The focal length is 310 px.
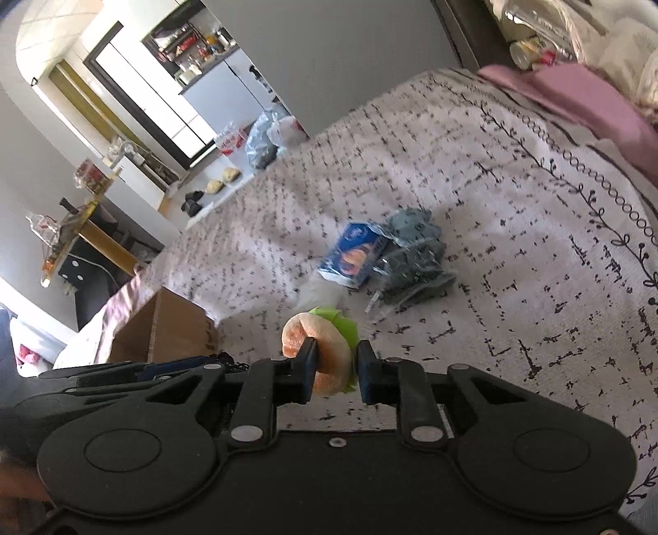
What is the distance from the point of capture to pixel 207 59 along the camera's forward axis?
2.086 meters

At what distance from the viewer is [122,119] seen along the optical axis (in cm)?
237.0

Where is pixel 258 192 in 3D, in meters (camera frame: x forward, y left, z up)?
(0.580, 0.155, 0.158)

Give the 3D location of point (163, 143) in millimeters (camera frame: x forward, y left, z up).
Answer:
(2719, 1873, 1382)

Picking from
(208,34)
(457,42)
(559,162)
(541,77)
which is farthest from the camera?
(208,34)

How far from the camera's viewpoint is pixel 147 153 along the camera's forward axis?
2.634 m

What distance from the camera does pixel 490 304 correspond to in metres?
0.230

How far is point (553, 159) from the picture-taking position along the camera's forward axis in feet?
0.830

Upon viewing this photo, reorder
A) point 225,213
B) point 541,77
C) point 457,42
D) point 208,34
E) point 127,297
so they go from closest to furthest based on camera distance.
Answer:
point 541,77, point 225,213, point 127,297, point 457,42, point 208,34

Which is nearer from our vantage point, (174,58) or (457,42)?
(457,42)

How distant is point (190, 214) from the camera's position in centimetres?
205.0

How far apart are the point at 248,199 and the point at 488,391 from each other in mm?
594

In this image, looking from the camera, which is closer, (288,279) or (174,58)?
(288,279)

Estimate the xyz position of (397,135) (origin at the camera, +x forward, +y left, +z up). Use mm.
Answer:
(431, -91, 208)

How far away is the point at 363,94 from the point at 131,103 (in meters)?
2.598

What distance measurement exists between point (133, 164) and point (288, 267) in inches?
119.58

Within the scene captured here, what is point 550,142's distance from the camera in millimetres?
260

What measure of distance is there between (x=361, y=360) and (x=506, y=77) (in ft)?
1.693

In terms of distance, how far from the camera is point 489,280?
0.239 metres

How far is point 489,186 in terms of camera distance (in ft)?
0.962

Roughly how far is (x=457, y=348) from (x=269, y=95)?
2662 millimetres

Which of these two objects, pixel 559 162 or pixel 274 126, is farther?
pixel 274 126

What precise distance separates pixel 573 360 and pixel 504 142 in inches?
10.26
